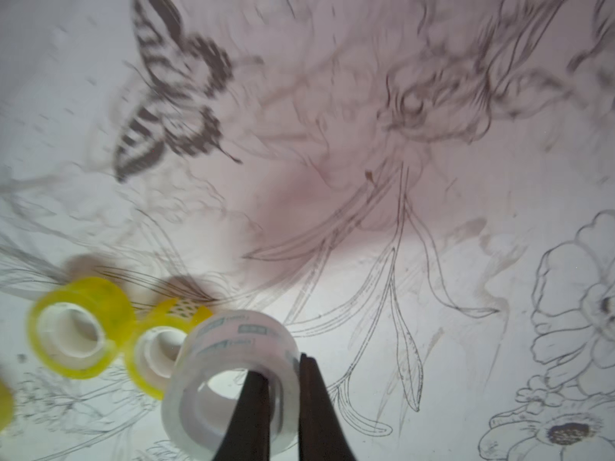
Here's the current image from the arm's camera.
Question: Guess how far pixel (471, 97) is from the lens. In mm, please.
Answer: 128 mm

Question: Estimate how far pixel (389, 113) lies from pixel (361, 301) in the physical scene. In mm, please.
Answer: 92 mm

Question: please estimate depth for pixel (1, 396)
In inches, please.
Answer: 5.8 in

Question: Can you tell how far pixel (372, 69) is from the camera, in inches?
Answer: 4.9 in

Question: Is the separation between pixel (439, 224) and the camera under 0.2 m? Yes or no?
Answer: yes

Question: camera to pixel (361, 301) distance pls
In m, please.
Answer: 0.147 m

